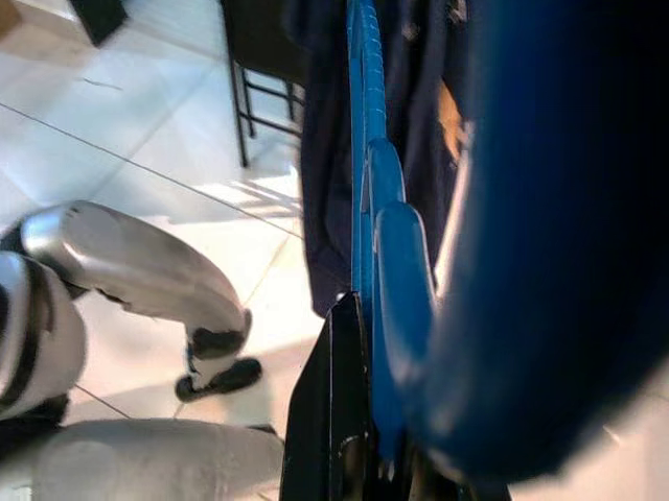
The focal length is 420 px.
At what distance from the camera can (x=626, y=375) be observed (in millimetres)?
76

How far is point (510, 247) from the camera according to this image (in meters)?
0.073

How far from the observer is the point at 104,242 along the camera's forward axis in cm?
40.5

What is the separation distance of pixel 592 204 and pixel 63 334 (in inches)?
14.41

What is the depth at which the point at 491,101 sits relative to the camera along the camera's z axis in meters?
0.074

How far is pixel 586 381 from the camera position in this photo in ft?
0.245

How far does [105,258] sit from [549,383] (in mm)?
417

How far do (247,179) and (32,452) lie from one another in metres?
0.915

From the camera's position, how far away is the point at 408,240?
0.270 feet

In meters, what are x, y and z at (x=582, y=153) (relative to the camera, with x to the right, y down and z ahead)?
(0.041, -0.015, 0.071)

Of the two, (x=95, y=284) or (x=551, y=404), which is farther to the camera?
(x=95, y=284)

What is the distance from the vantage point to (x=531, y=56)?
2.79 inches

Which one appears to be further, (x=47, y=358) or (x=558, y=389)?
(x=47, y=358)

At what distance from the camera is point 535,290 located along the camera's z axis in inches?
2.87

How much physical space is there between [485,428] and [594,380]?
21mm

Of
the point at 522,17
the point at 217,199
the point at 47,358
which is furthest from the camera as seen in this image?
the point at 217,199

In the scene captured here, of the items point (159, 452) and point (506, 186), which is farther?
point (159, 452)

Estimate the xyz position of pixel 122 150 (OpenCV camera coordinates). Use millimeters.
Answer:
(-604, -267, 1201)

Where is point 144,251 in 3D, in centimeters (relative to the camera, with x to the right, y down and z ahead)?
(-19.8, 0.7, 44.0)

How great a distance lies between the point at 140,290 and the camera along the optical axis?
0.445 m

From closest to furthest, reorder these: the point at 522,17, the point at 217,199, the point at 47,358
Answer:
1. the point at 522,17
2. the point at 47,358
3. the point at 217,199
